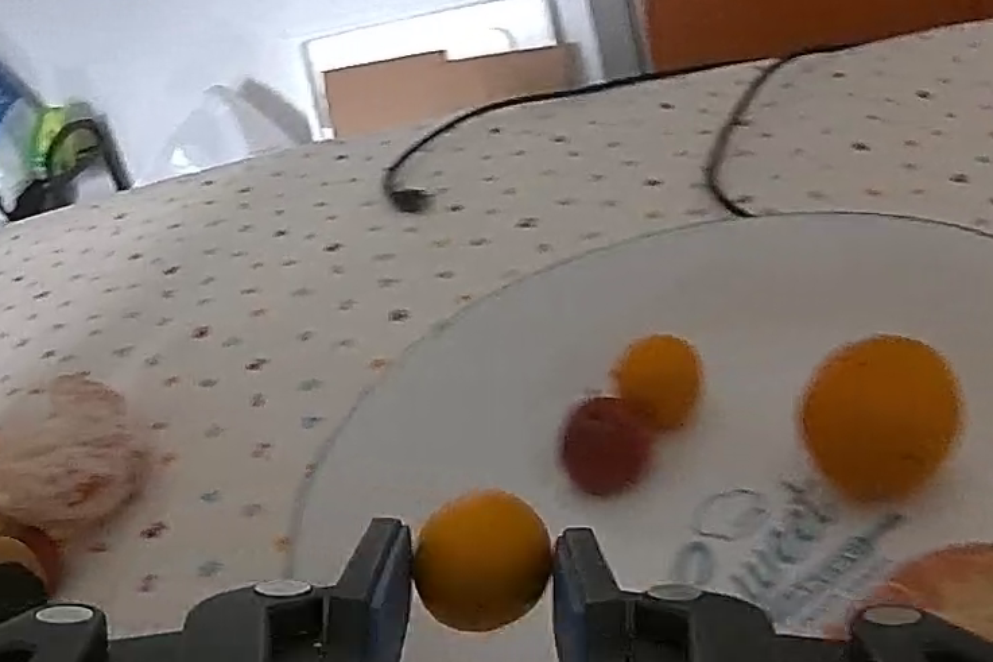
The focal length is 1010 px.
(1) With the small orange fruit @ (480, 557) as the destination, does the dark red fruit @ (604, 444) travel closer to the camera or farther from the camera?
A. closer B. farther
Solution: A.
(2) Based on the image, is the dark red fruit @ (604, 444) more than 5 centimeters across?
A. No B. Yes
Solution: A.
